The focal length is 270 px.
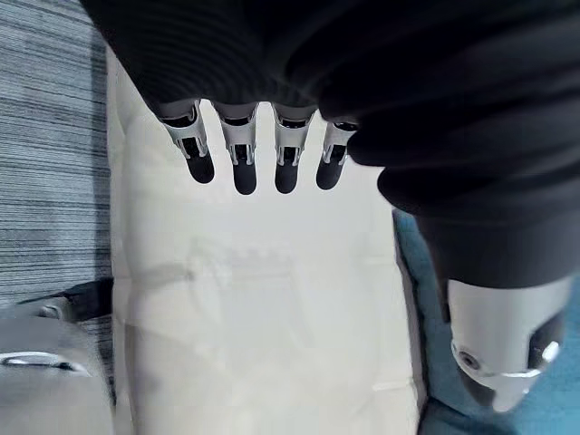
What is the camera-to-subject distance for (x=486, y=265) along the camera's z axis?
7.4 cm

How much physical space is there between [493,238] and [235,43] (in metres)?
0.079

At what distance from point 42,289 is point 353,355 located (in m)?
0.560

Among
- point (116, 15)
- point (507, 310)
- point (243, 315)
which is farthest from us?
point (243, 315)

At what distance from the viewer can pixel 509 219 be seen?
0.063m

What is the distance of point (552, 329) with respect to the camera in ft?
0.294

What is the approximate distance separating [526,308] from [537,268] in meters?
0.023

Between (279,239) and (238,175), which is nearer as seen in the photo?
(238,175)

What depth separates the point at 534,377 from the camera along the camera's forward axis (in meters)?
0.103

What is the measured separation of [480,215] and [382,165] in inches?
1.04

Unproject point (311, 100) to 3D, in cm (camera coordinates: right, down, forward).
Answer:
(0.4, -3.8, 8.2)

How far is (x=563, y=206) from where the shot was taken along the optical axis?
6.1 cm

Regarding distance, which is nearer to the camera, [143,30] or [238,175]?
[143,30]

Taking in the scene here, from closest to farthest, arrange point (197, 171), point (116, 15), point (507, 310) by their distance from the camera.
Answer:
point (116, 15) < point (507, 310) < point (197, 171)

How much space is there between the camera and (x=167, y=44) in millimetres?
70

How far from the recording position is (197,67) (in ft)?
0.254

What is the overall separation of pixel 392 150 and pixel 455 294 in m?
0.074

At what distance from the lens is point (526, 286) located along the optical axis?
0.075 m

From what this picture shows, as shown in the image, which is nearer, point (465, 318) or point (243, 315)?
point (465, 318)

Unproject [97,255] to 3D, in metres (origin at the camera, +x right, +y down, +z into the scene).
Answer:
(-0.392, 0.057, 0.540)

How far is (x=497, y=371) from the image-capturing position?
0.336 feet

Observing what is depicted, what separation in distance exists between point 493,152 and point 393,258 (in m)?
0.486

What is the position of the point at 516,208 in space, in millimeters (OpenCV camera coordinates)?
(48, -4, 61)
